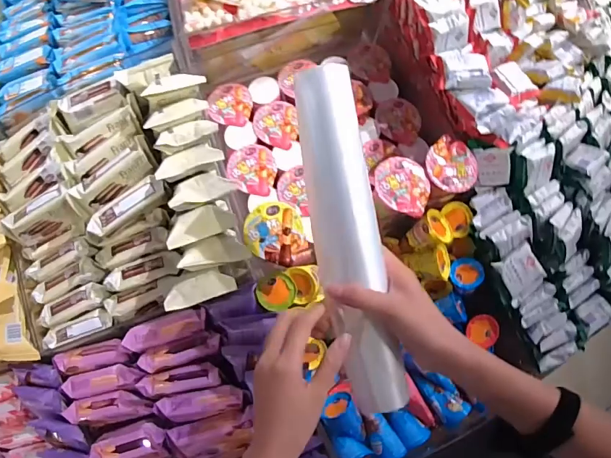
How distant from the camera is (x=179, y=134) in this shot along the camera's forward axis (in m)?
0.491

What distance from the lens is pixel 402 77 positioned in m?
0.662

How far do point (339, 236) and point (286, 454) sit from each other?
0.614ft

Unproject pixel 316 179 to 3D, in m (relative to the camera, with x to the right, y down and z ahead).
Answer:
(0.009, -0.041, 0.375)

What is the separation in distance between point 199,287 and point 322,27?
16.51 inches

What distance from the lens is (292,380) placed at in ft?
1.109

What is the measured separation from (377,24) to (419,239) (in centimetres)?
35.2

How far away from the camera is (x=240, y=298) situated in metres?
0.523

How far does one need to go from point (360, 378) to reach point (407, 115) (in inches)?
16.07

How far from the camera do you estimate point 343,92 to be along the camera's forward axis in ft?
1.233

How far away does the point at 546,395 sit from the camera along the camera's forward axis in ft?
1.021

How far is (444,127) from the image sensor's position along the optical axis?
22.89 inches

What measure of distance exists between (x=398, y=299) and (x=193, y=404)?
0.291 metres

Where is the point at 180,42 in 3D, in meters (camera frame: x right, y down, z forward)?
(-0.170, -0.238, 0.530)

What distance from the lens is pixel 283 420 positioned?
0.331 m

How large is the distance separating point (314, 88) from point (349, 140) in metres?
0.055

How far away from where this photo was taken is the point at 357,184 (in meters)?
0.377

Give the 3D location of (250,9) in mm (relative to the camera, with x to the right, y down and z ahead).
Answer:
(-83, -284, 533)
